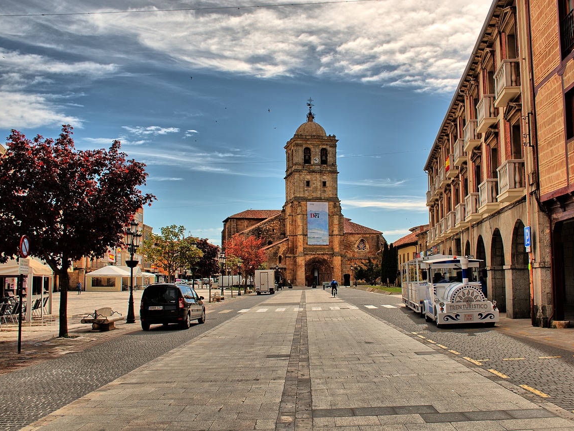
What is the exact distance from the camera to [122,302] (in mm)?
37582

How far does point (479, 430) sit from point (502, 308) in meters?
17.6

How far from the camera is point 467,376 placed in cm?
819

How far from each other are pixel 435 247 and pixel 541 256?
84.3ft

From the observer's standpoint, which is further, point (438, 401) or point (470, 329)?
point (470, 329)

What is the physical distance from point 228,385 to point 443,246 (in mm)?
29839

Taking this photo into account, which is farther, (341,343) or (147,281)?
(147,281)

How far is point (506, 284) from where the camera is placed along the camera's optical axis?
18314 millimetres

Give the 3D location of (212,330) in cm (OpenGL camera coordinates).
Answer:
(-237, -366, -1736)

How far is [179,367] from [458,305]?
356 inches

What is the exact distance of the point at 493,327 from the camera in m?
15.7

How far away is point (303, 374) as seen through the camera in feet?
29.4

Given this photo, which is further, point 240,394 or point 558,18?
point 558,18

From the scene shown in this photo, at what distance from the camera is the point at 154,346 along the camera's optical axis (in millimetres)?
13620

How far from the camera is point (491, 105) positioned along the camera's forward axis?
795 inches

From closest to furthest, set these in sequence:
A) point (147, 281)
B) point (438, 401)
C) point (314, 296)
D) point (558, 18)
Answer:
point (438, 401), point (558, 18), point (314, 296), point (147, 281)

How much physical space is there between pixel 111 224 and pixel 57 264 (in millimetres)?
2033

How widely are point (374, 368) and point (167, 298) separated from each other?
10.5 m

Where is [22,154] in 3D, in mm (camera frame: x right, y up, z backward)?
(-6963, 1602, -14535)

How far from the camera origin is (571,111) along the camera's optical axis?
1385cm

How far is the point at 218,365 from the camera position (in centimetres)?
1010

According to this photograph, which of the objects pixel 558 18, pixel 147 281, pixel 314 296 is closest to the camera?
pixel 558 18

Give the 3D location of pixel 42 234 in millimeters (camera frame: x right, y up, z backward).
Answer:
(-6658, -529, -15004)
